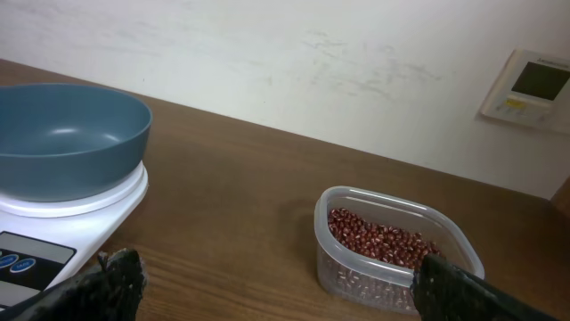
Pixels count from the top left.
For alignment with the scale near (54, 233), the direction of travel is left.
The gripper's remaining advance to be level with the scale near (54, 233) is 13.5 centimeters.
